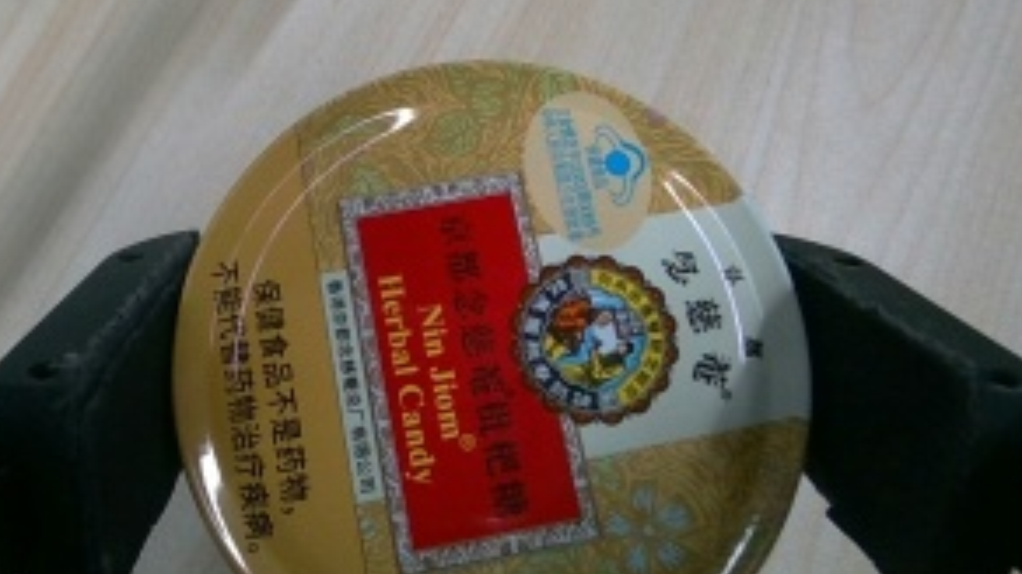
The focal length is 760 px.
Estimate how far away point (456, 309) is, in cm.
7.9
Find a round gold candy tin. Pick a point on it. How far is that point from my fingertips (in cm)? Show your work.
Where the fingertips would meet: at (474, 281), depth ≈ 11.4 cm
Round gold candy tin: at (495, 386), depth ≈ 7.8 cm
Forward = object depth − fingertip depth = 7.8 − 11.4 = -3.6 cm
Right of the fingertips ≈ -0.1 cm
Down from the fingertips ≈ 0.8 cm
Total distance = √(forward² + right² + down²) = √((-3.6)² + (-0.1)² + 0.8²) = 3.7 cm
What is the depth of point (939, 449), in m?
0.068
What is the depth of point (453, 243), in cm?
8.0
